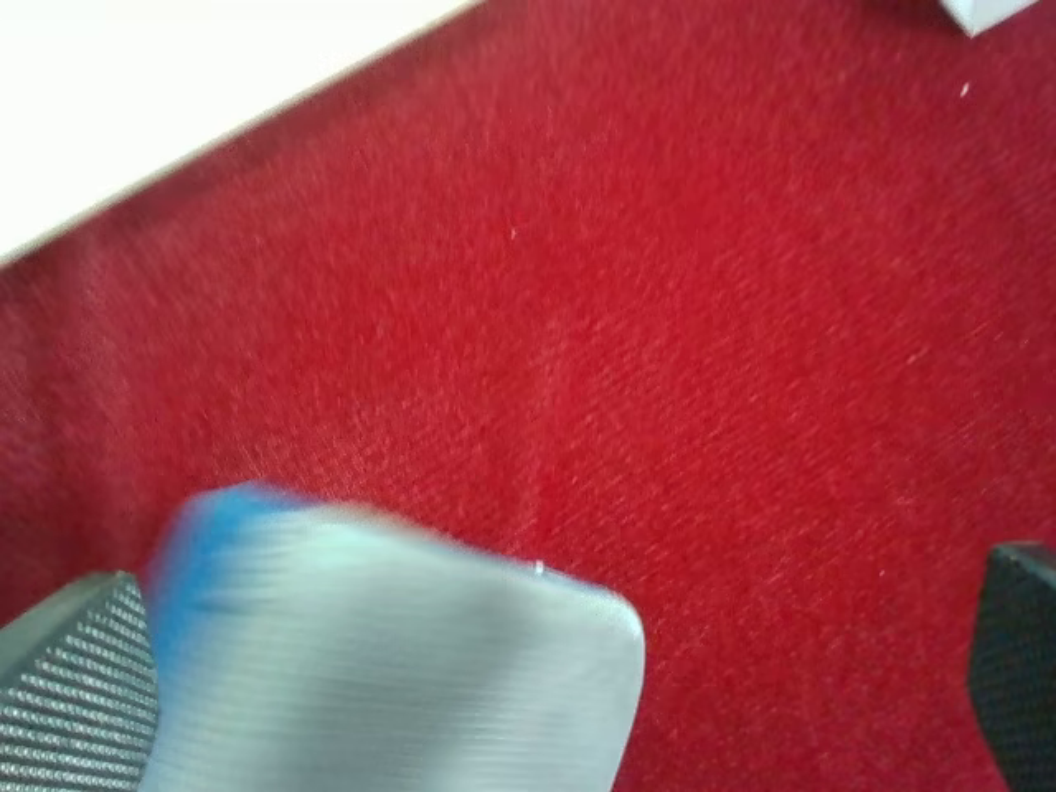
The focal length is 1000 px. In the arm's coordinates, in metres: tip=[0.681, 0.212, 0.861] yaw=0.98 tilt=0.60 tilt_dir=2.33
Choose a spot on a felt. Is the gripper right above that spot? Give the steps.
Felt: pixel (657, 297)
Where the gripper would land: (484, 607)
Offset right in the picture ≈ 0.044 m
Offset up in the picture ≈ 0.072 m
Picture right, in the arm's axes = (cos(yaw), sin(yaw)) = (cos(0.98), sin(0.98)) = (0.557, 0.830)
Picture up, in the arm's axes = (-sin(yaw), cos(yaw)) = (-0.830, 0.557)
Move = offset right × picture right + offset up × picture up = 0.044 × (0.557, 0.830) + 0.072 × (-0.830, 0.557) = (-0.035, 0.077) m
New position = tip + move = (0.681, 0.212) + (-0.035, 0.077) = (0.646, 0.289) m
Distance to move = √((-0.035)² + 0.077²) = 0.085 m
Lined up (within 0.02 m)? 0.085 ≥ 0.02, so no
